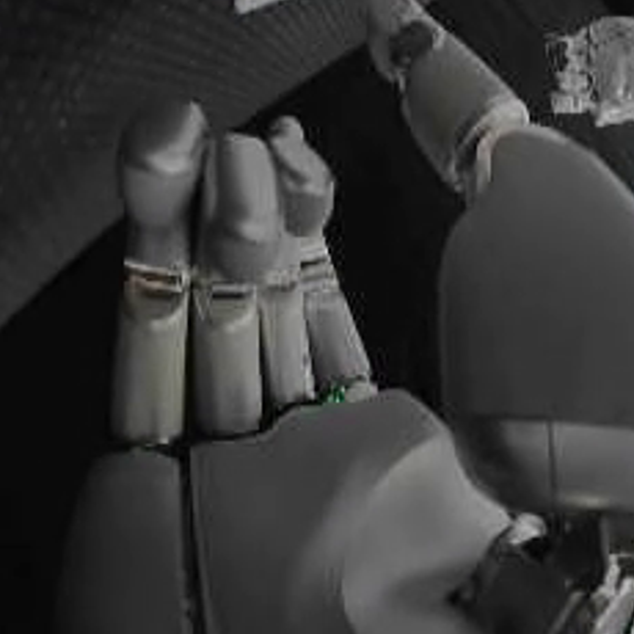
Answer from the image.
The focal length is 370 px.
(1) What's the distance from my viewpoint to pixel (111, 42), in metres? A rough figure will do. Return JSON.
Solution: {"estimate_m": 0.12}
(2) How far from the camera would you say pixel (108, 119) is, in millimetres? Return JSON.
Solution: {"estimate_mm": 161}
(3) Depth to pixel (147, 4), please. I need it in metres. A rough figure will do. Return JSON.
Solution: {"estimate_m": 0.12}
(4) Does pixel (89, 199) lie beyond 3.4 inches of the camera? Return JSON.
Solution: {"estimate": true}
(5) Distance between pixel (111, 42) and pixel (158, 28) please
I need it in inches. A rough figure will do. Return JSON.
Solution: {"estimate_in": 1}
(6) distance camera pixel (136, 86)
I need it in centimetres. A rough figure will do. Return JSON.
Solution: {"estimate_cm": 16}
